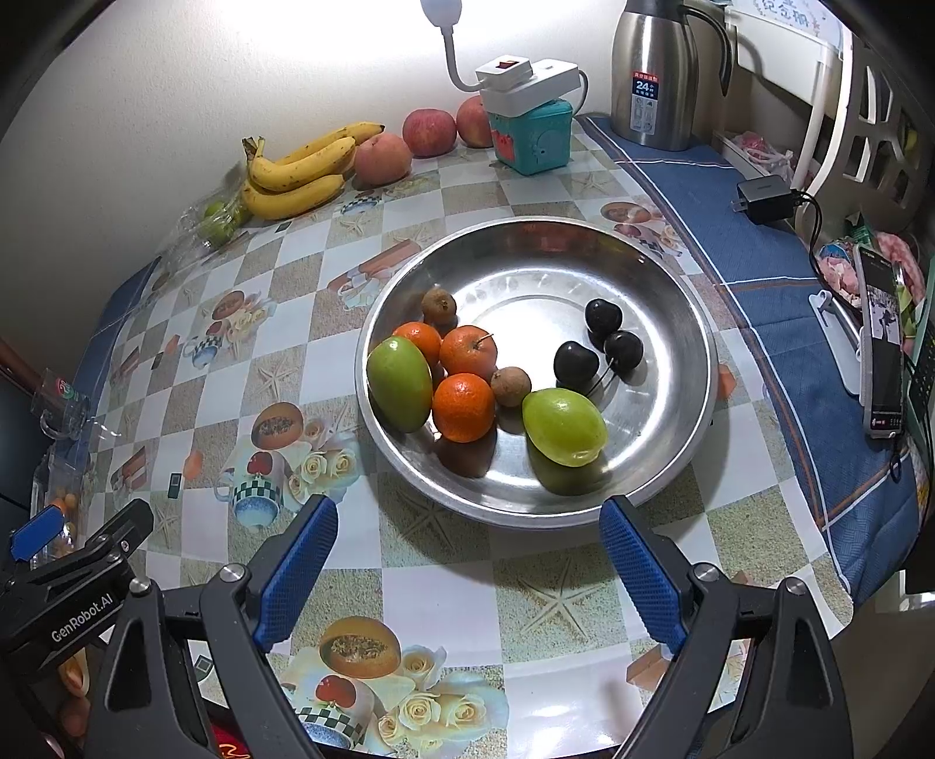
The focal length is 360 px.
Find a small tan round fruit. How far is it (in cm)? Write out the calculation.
Pixel: (511, 383)
Opposite edges: (504, 368), (518, 404)
Span in the image = √((518 − 504)² + (404 − 368)²) = 39 px
Actual span ≈ 2.3 cm
Depth = focal length × actual span / span in the image = 360 × 2.3 / 39 = 21.2 cm
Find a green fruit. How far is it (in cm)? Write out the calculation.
Pixel: (563, 422)
Opposite edges: (538, 449), (588, 400)
Span in the image = √((588 − 538)² + (449 − 400)²) = 70 px
Actual span ≈ 3.8 cm
Depth = focal length × actual span / span in the image = 360 × 3.8 / 70 = 19.5 cm
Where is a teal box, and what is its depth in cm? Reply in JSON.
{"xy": [533, 143], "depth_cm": 30.1}
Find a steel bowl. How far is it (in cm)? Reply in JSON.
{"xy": [520, 278], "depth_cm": 26.9}
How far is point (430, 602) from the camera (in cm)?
17.7
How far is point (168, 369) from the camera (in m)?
0.315
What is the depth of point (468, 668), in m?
0.153
